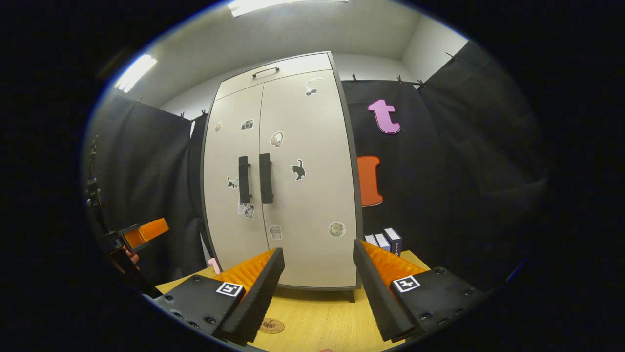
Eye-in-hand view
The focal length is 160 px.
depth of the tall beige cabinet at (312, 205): 406 mm
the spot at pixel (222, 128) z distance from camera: 483 mm
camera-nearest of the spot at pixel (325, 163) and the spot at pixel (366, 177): the spot at pixel (325, 163)
